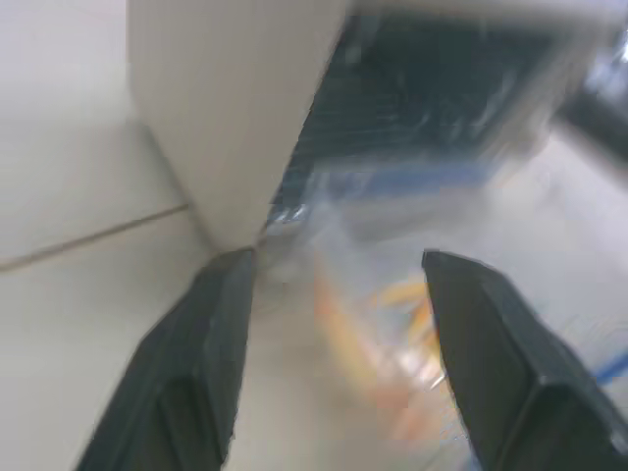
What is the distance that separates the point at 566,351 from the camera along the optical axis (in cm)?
6.2

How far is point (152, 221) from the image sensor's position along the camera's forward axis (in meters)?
0.24

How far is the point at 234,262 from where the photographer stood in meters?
0.09

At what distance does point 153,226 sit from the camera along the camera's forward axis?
9.41 inches

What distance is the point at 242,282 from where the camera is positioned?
88 mm

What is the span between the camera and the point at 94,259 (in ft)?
0.70

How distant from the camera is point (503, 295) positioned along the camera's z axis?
0.229ft

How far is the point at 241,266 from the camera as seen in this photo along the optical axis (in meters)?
0.09

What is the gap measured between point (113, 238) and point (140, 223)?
0.77 inches

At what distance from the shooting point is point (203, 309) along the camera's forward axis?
68 millimetres

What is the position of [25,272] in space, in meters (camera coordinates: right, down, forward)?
(-0.151, 0.019, 0.200)

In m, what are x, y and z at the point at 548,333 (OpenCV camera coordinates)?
(0.039, 0.016, 0.064)

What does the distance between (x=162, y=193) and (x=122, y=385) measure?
21.4cm

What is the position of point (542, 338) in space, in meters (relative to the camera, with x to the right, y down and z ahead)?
(0.037, 0.016, 0.062)
